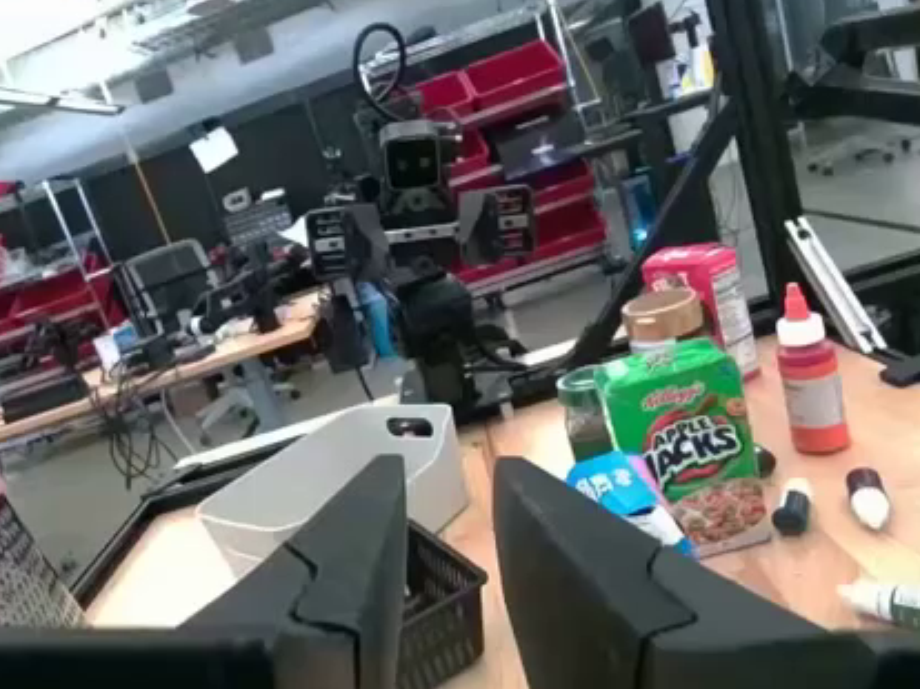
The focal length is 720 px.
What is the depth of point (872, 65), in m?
0.84
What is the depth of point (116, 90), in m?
4.58
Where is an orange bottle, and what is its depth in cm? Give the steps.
Pixel: (807, 350)
Opposite edges: (793, 283), (824, 451)
Span in pixels = sqrt((824 - 793)^2 + (451 - 283)^2) = 171 px
True span: about 11.9 cm
Distance from the camera = focal length * true span / span in pixels = 720 * 11.9 / 171 = 50.1 cm
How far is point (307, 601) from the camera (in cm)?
6.4
